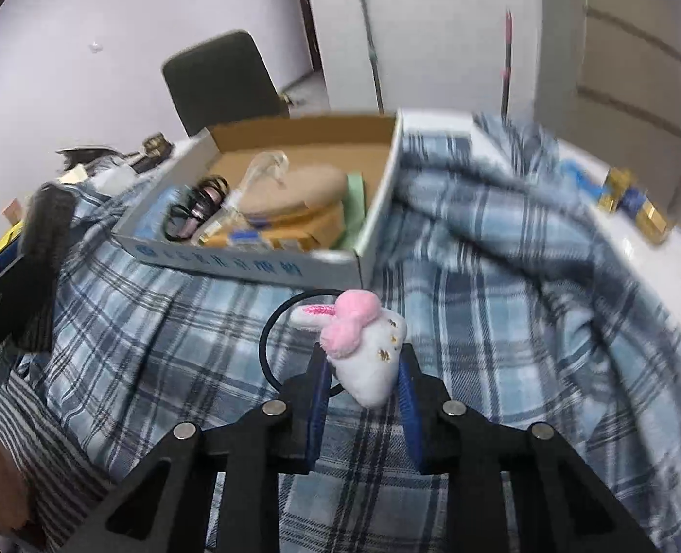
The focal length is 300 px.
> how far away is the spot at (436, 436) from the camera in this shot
Roughly 7 centimetres from the viewpoint.
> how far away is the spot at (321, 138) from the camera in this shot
Roughly 30 centimetres from the viewpoint.
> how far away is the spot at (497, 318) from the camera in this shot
Roughly 16 centimetres from the viewpoint.
